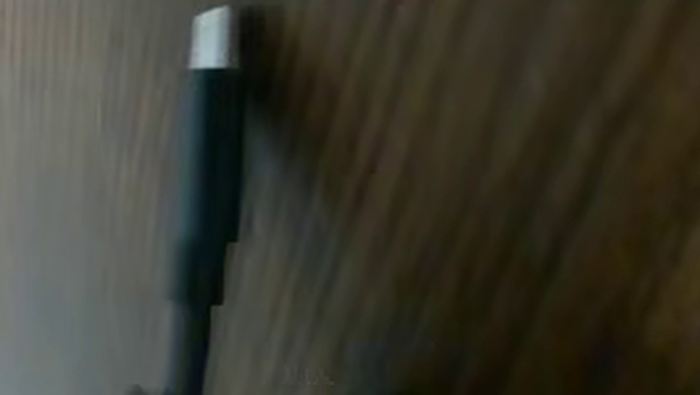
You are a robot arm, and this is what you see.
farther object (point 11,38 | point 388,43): point 11,38
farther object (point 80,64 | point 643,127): point 80,64
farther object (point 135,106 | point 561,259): point 135,106
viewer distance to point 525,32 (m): 0.074
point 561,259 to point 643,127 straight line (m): 0.015
